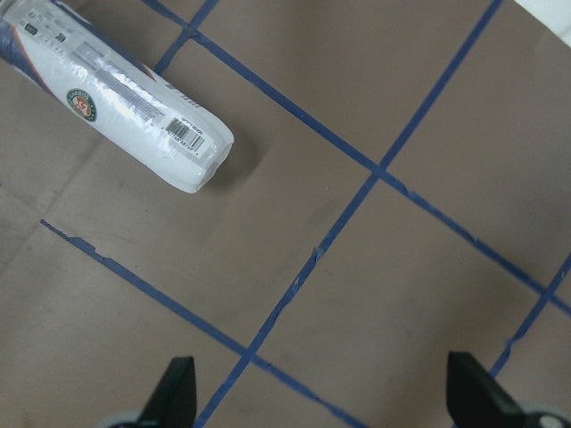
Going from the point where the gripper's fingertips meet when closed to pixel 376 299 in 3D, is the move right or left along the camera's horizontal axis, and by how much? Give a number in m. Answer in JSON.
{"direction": "right", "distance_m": 0.080}

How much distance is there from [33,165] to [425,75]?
0.411 meters

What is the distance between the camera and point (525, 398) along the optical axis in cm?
46.0

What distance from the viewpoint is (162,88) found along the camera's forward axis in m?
0.357

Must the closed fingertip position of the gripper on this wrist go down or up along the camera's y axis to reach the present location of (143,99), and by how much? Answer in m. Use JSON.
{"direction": "up", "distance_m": 0.154}

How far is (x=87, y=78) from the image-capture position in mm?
339

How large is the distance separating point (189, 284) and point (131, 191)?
0.112 metres

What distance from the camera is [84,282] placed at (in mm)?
416

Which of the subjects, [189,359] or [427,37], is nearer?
[189,359]

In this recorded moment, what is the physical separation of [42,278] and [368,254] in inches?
13.16

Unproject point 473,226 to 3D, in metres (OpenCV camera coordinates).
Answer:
(0.198, 0.016, 0.447)

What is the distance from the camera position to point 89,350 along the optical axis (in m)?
0.419

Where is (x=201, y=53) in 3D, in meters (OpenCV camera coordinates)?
(-0.091, -0.160, 0.418)

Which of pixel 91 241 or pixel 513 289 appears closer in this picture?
pixel 91 241

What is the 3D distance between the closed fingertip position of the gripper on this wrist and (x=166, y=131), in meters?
0.254

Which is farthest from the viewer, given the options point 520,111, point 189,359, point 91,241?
point 520,111

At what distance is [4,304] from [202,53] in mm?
321

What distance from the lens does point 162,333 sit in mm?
425

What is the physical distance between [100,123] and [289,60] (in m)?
0.194

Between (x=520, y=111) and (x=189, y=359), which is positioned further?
(x=520, y=111)

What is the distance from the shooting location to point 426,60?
1.431 ft

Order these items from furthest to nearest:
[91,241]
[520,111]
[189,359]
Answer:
1. [520,111]
2. [91,241]
3. [189,359]

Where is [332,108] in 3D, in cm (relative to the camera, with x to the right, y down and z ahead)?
(4.3, -10.7, 43.0)

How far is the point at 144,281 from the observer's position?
16.58 inches

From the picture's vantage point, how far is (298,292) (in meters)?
0.435

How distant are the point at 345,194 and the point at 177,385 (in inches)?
13.06

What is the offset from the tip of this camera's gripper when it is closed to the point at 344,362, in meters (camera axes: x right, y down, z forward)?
(0.047, 0.102, 0.282)
